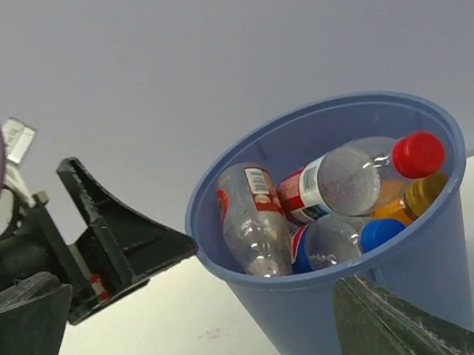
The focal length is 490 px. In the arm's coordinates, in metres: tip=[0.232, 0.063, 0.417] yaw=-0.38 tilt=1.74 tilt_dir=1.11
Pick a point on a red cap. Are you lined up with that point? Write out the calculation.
Red cap: at (418, 148)
Where the gripper would land if it went straight down: below the picture
Gap right in the picture ≈ 0.108 m
Gap up in the picture ≈ 0.188 m
Picture right, in the arm's axes = (cos(yaw), sin(yaw)) = (cos(-0.38), sin(-0.38)) = (0.929, -0.371)
Picture up, in the arm's axes = (-sin(yaw), cos(yaw)) = (0.371, 0.929)
Move = gap right * picture right + gap up * picture up = 0.108 * (0.929, -0.371) + 0.188 * (0.371, 0.929) = (0.170, 0.135) m
Target = tip + move = (0.232, 0.063) + (0.170, 0.135) = (0.402, 0.198) m
Length of the move = sqrt(0.170^2 + 0.135^2) = 0.217 m
Lined up (within 0.02 m)? 0.217 >= 0.02, so no
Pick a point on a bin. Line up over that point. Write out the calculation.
Bin: at (416, 265)
Where the gripper would land if it went straight down: below the picture
Gap right in the picture ≈ 0.081 m
Gap up in the picture ≈ 0.149 m
Picture right, in the arm's axes = (cos(yaw), sin(yaw)) = (cos(-0.38), sin(-0.38)) = (0.929, -0.371)
Picture up, in the arm's axes = (-sin(yaw), cos(yaw)) = (0.371, 0.929)
Move = gap right * picture right + gap up * picture up = 0.081 * (0.929, -0.371) + 0.149 * (0.371, 0.929) = (0.131, 0.108) m
Target = tip + move = (0.232, 0.063) + (0.131, 0.108) = (0.363, 0.171) m
Length of the move = sqrt(0.131^2 + 0.108^2) = 0.170 m
Lined up before the move (within 0.02 m)? 0.170 >= 0.02, so no
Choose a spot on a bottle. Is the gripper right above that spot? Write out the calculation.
Bottle: at (337, 184)
Where the gripper would land if it went straight down: below the picture
Gap right in the picture ≈ 0.048 m
Gap up in the picture ≈ 0.246 m
Picture right, in the arm's axes = (cos(yaw), sin(yaw)) = (cos(-0.38), sin(-0.38)) = (0.929, -0.371)
Picture up, in the arm's axes = (-sin(yaw), cos(yaw)) = (0.371, 0.929)
Move = gap right * picture right + gap up * picture up = 0.048 * (0.929, -0.371) + 0.246 * (0.371, 0.929) = (0.136, 0.211) m
Target = tip + move = (0.232, 0.063) + (0.136, 0.211) = (0.368, 0.274) m
Length of the move = sqrt(0.136^2 + 0.211^2) = 0.251 m
Lined up (within 0.02 m)? 0.251 >= 0.02, so no
